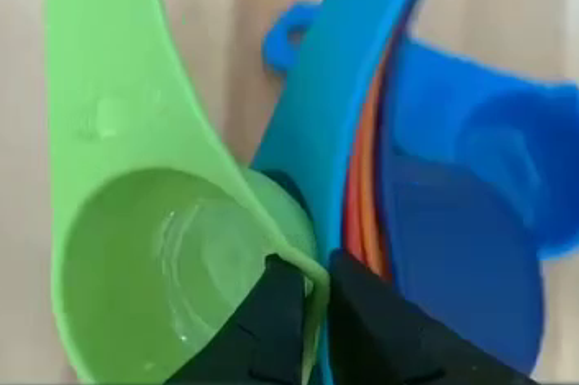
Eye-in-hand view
**Question:** I want to touch the green measuring cup at (146, 248). How should I move, in my own frame? Give it in cm. A rough figure will do.
**Answer:** Left 4 cm / up 0 cm / forward 1 cm.

